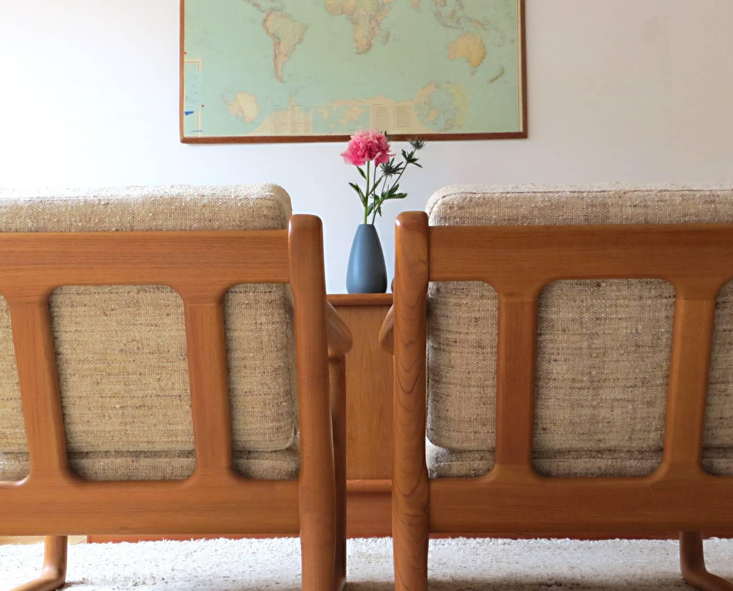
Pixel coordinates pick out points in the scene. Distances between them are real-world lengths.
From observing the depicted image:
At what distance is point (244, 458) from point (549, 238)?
568 mm

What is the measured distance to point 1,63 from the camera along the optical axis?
268cm

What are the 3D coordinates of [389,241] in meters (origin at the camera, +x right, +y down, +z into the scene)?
(0.08, -0.18, 2.57)

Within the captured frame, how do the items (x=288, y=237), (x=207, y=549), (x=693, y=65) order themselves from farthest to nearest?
(x=693, y=65)
(x=207, y=549)
(x=288, y=237)

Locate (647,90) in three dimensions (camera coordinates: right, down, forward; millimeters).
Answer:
(960, -698, 2589)

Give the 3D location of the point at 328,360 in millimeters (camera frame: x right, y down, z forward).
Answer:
(-65, 112, 1290)

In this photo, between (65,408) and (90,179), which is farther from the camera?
(90,179)

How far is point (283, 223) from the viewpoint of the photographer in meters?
1.12

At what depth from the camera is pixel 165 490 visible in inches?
44.9

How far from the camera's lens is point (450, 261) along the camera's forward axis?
1.08 m

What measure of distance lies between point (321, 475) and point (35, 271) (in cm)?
51

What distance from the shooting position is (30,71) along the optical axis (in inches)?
105

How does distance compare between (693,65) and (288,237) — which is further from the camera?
(693,65)

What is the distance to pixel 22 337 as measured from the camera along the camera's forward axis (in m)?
1.10

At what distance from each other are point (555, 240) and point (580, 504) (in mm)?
403

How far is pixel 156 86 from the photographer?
8.75ft

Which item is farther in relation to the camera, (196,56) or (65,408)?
(196,56)

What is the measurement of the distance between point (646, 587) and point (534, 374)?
0.66 metres

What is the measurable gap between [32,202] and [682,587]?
4.50ft

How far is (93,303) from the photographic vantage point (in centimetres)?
111

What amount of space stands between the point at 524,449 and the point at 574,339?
18 cm

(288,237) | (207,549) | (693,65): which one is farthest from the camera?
(693,65)

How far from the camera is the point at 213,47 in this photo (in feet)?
8.69
